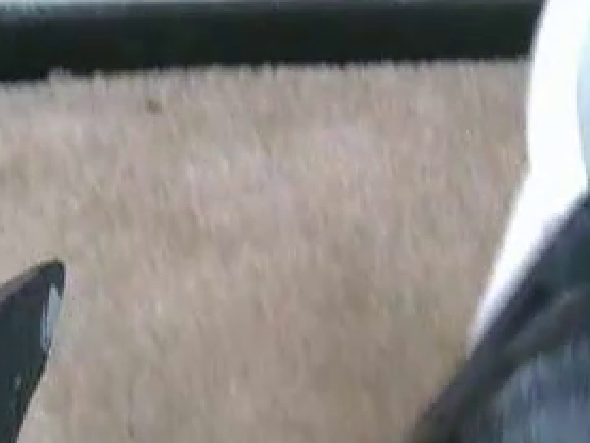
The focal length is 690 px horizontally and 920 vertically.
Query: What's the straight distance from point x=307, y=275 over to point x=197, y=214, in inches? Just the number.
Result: 3.5
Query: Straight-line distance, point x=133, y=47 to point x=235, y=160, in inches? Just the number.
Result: 4.3
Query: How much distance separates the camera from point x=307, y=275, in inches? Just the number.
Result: 19.3
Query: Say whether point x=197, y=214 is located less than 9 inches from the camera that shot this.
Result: No.
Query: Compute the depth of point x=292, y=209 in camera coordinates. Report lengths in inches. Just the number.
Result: 20.4
